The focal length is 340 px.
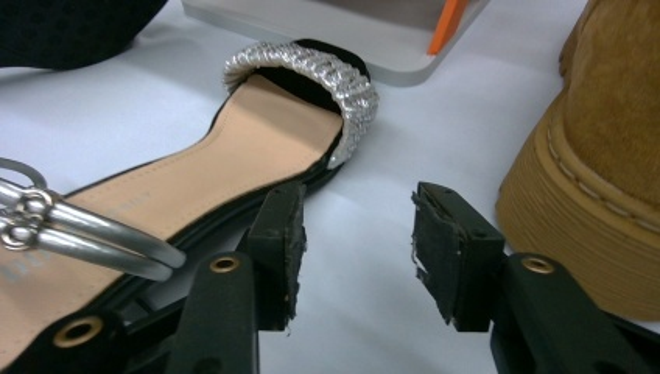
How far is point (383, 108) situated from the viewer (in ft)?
0.716

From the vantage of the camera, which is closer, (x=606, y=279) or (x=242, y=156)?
(x=606, y=279)

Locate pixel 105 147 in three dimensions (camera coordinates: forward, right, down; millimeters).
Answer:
(203, -135, -25)

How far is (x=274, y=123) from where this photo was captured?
185 millimetres

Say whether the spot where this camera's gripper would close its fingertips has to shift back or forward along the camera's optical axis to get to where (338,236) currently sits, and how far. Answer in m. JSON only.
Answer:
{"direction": "forward", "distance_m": 0.049}

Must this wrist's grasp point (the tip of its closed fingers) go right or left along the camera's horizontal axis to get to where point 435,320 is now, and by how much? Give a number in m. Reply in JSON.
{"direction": "right", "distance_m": 0.034}

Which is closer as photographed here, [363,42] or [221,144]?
[221,144]

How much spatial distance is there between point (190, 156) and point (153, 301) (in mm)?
63

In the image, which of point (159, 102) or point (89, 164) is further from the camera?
point (159, 102)

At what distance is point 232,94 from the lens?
0.206 m

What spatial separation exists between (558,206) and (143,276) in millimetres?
144

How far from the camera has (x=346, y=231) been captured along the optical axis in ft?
0.534

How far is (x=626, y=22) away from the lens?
0.102 meters

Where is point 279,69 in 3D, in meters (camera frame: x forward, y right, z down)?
(0.209, -0.030, -0.074)

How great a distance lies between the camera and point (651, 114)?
0.325 feet

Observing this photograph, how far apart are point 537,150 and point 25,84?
329mm

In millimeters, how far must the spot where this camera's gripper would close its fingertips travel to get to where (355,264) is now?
48

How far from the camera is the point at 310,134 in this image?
0.586 ft

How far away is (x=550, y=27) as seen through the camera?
0.276 metres

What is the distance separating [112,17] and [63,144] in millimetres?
104

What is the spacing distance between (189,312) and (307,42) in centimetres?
20.8

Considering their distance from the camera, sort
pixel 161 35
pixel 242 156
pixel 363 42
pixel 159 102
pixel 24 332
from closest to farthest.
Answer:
pixel 24 332
pixel 242 156
pixel 159 102
pixel 363 42
pixel 161 35

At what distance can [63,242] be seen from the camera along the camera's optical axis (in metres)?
0.087

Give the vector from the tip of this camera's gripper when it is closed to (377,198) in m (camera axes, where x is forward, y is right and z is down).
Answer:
(0.062, 0.016, -0.003)

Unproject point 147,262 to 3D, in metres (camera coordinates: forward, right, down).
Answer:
(0.101, -0.054, 0.022)

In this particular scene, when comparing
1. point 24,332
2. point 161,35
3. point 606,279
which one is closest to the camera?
point 24,332
